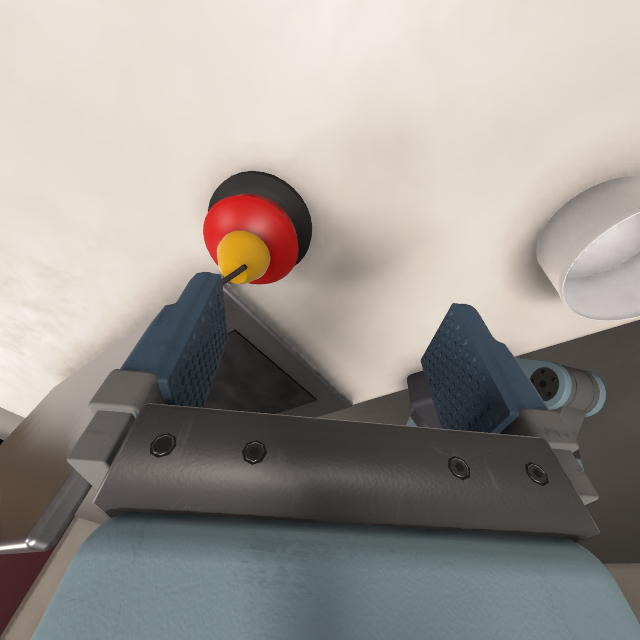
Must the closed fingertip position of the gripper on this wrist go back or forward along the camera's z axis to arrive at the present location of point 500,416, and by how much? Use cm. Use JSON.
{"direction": "back", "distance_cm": 4.4}

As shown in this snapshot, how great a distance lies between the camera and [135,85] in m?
0.229

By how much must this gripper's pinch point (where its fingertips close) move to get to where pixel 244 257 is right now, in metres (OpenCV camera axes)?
(-0.065, -0.050, 0.097)

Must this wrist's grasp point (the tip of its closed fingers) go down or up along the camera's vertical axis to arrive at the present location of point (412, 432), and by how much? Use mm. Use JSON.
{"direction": "down", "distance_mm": 25}

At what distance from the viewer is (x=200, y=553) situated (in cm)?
4.6

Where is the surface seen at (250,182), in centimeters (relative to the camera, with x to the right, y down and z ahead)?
(-6.1, -12.1, 25.7)

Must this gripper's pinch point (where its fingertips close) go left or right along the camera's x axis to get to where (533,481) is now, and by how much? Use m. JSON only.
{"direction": "right", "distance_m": 0.040}

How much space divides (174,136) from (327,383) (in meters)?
0.346

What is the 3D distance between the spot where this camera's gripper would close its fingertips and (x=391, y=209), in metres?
0.187

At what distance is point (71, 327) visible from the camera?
43.4 centimetres

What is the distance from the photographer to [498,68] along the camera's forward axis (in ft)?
0.663

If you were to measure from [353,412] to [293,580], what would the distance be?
1889 millimetres

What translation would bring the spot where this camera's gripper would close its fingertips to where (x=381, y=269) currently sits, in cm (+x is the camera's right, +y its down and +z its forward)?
(6.1, -5.6, 18.6)

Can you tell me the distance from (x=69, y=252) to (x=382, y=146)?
0.367 meters

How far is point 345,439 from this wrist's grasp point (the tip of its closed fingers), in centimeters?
7.2

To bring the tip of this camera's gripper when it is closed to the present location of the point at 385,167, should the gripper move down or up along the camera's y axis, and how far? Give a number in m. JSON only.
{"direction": "up", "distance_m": 0.132}

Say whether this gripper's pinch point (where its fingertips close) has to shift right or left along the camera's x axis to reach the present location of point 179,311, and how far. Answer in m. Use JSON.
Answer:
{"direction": "left", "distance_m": 0.051}

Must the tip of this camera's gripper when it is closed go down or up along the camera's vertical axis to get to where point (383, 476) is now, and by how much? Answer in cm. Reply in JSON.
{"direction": "down", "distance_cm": 3.1}

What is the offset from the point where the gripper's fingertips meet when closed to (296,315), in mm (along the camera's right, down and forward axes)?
(-36, -7, 243)

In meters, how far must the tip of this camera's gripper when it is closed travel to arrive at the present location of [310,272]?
0.205
